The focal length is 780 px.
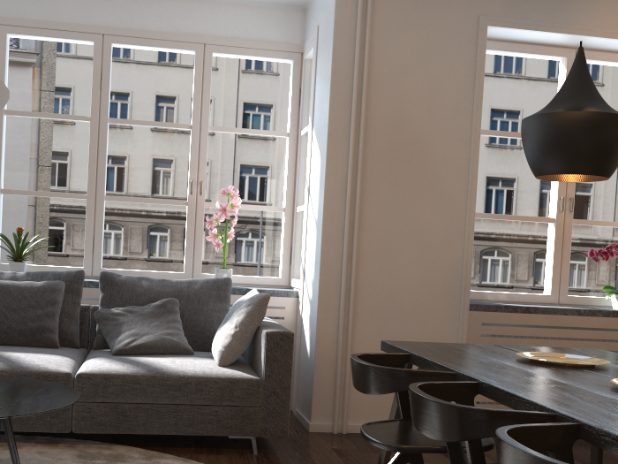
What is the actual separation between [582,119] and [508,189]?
50053 mm

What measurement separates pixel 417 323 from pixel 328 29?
1855 mm

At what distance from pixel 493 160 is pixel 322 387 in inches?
1931

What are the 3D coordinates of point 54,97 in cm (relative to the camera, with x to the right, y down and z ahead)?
(-1902, -1001, 5816)

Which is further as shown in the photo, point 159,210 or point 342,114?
point 159,210

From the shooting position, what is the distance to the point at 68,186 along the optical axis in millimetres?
58932

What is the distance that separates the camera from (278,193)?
192ft

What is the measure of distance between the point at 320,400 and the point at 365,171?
4.58ft

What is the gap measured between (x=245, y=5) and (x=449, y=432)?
13.6 ft

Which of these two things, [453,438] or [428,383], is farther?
[428,383]

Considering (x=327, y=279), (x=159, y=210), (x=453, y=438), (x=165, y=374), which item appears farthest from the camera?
(x=159, y=210)

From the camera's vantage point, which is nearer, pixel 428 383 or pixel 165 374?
pixel 428 383

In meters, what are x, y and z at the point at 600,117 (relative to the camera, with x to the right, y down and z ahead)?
(1.08, -0.42, 2.99)

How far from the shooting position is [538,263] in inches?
2000

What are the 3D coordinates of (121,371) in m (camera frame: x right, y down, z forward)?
(-0.95, 0.71, 3.87)

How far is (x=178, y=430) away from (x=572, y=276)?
49.7 m

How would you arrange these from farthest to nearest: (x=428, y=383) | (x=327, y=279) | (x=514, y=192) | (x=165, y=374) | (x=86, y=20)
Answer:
(x=514, y=192) → (x=86, y=20) → (x=327, y=279) → (x=165, y=374) → (x=428, y=383)

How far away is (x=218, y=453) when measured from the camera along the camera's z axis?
3.95 m

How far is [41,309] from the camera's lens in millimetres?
4431

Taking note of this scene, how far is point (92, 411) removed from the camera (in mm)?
3804

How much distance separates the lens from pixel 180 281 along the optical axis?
4854 mm

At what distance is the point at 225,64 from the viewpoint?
5919 centimetres

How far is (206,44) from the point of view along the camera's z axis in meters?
5.48
